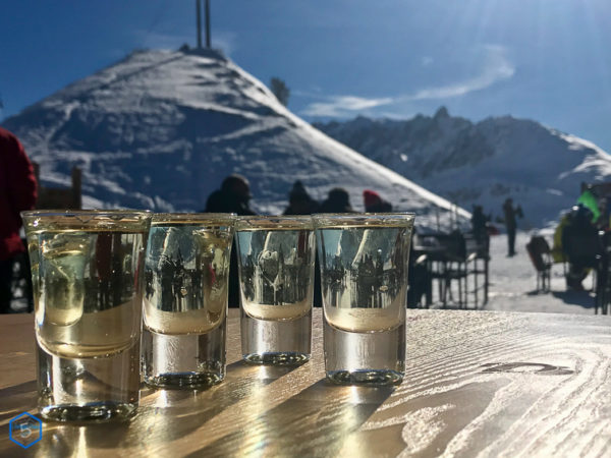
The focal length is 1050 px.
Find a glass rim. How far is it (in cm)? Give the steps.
Location: (86, 220)
Opposite edges: (22, 220), (150, 219)
Size in pixels = sqrt((150 - 22)**2 + (220 - 219)**2) = 128 px
Actual size ~ 4.4 cm
Depth = focal length * actual size / size in pixels = 1050 * 4.4 / 128 = 36.1 cm
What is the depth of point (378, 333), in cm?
41.3
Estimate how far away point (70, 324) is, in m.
0.357
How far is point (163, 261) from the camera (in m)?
0.411
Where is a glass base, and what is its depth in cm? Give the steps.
Location: (89, 386)
Opposite edges: (39, 390), (139, 383)
Size in pixels = sqrt((139 - 39)**2 + (390 - 383)**2) = 100 px
Actual size ~ 3.4 cm
Depth = focal length * actual size / size in pixels = 1050 * 3.4 / 100 = 35.7 cm
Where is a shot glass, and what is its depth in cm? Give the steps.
Location: (87, 310)
Opposite edges: (87, 211), (87, 420)
Size in pixels = 420 - 211 = 209 px
Actual size ~ 7.2 cm
Depth = focal length * actual size / size in pixels = 1050 * 7.2 / 209 = 36.2 cm
